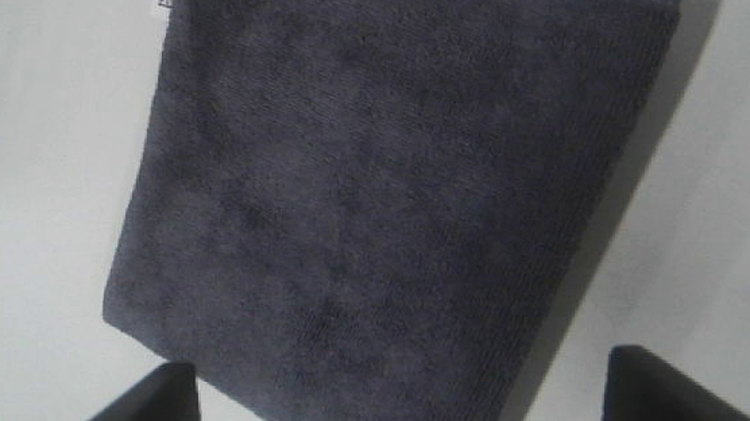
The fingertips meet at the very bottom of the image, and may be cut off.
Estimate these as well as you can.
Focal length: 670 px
distance from camera to the towel at (381, 212)?
[a] 0.090 metres
[b] 0.131 metres
[c] 0.191 metres
=> c
left/right distance from the fingertips to the towel at (381, 212)
=> Left: 0.002 metres
How much up or down, in tool terms, separates the jaws' aim from the towel at (381, 212)?
=> Up: 0.009 metres
